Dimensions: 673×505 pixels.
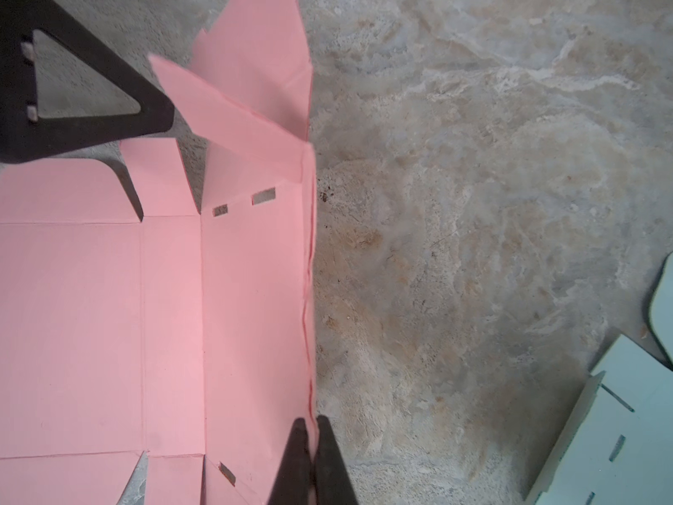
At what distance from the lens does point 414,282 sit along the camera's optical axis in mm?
213

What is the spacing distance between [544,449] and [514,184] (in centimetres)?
18.4

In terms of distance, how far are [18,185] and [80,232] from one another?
4.7 centimetres

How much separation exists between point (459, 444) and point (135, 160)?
0.288m

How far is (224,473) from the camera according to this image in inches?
5.30

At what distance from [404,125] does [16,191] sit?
0.869 ft

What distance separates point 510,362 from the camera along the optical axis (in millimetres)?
221

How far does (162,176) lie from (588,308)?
320 mm

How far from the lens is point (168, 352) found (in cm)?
16.7

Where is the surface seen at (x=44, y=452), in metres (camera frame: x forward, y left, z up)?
(0.148, 0.181, -0.115)

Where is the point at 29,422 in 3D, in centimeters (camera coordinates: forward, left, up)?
(14.8, 19.0, -9.8)

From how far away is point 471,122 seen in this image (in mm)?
235

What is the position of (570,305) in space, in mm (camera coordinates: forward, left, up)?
(235, -175, -38)

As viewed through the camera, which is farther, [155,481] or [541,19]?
[541,19]

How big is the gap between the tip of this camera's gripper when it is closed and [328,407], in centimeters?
11.1

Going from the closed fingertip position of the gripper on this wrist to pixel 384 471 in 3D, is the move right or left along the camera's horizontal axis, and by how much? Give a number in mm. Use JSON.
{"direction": "right", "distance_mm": 45}

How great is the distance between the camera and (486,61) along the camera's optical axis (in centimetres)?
24.3

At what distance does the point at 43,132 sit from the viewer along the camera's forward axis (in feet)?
0.365

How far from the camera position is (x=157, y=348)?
166 millimetres

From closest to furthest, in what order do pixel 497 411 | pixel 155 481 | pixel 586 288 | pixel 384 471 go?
pixel 155 481
pixel 384 471
pixel 497 411
pixel 586 288

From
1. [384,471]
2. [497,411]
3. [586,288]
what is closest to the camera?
[384,471]

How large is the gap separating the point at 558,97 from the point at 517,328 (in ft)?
0.562

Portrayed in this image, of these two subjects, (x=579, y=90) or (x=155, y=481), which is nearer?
(x=155, y=481)

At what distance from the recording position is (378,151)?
0.218 m

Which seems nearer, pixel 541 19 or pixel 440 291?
pixel 440 291

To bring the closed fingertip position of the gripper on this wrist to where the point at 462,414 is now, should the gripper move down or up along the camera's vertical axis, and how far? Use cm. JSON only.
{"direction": "down", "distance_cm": 5.3}

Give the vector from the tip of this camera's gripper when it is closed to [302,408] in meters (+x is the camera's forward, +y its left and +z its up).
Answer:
(0.002, 0.000, 0.007)
